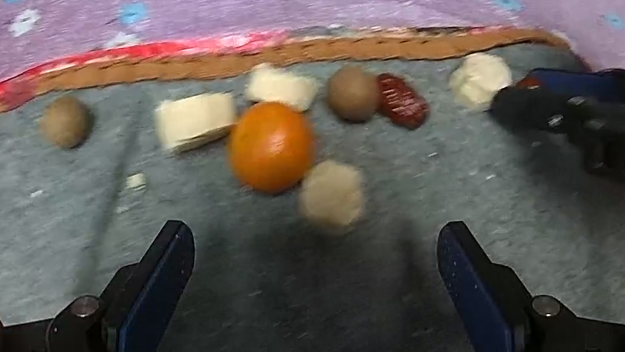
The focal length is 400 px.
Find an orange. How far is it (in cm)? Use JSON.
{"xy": [272, 136], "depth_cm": 14.0}
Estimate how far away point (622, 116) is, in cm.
11.2
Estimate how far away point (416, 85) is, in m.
0.20
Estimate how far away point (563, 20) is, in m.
0.26
